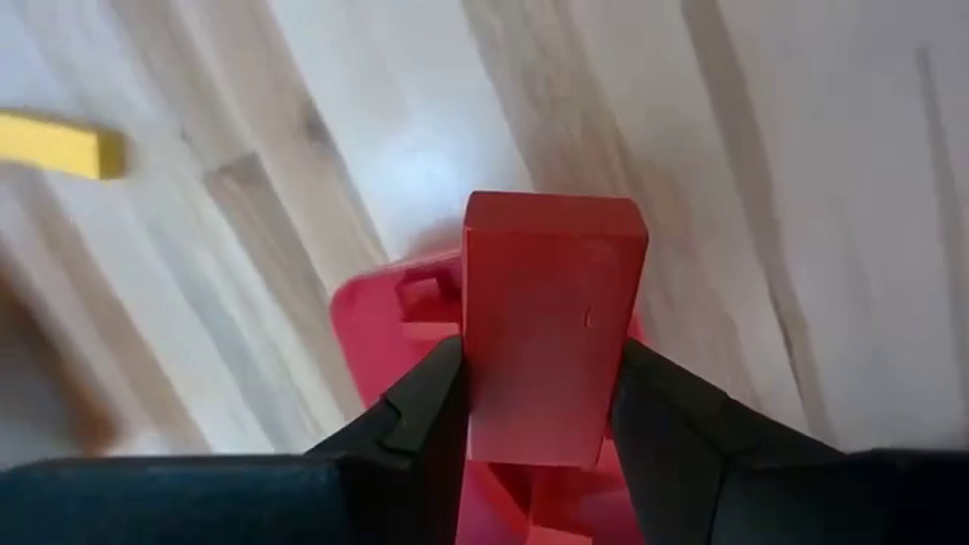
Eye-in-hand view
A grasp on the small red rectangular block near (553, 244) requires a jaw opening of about 2.8 cm.
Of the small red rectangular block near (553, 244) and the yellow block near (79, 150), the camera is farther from the yellow block.
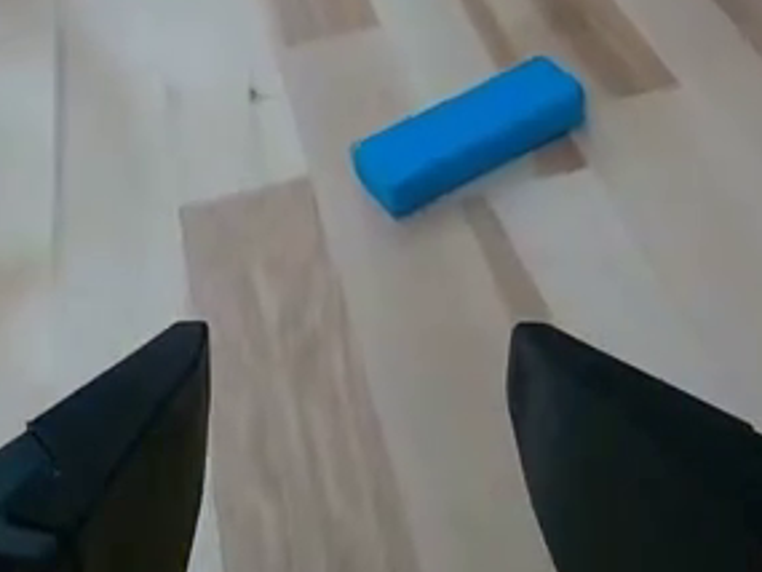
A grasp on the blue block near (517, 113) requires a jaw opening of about 2.8 cm.
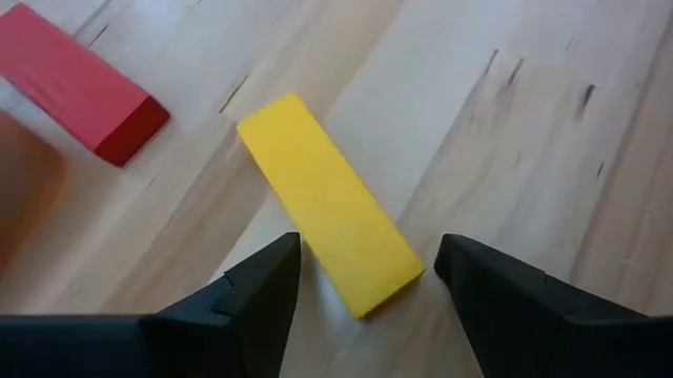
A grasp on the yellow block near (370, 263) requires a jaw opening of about 2.2 cm.
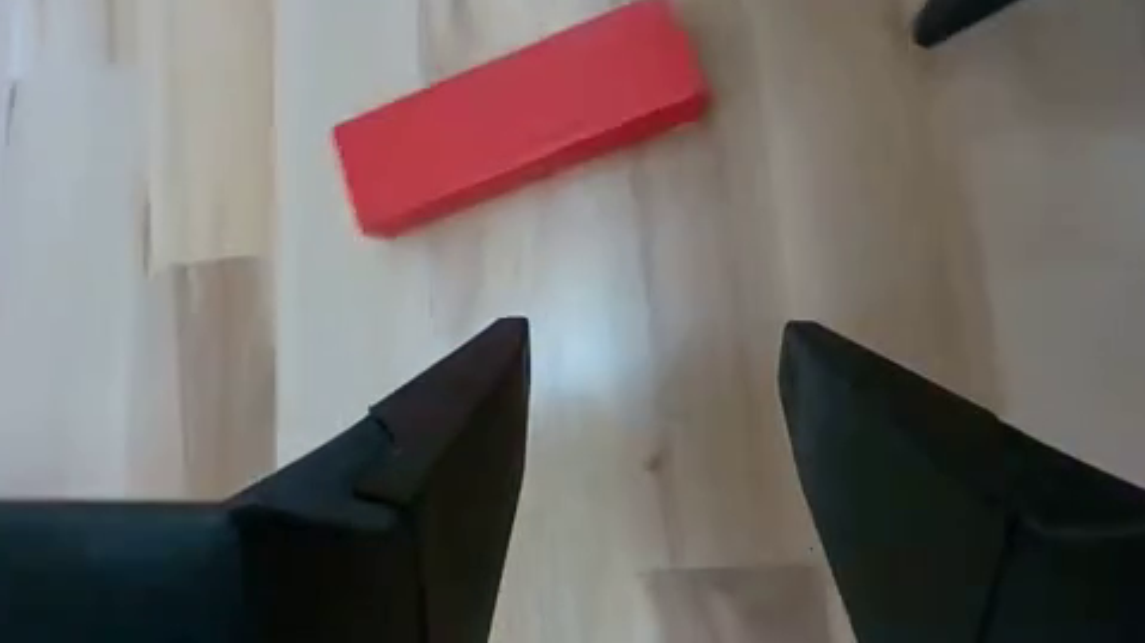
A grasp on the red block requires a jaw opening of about 3.0 cm.
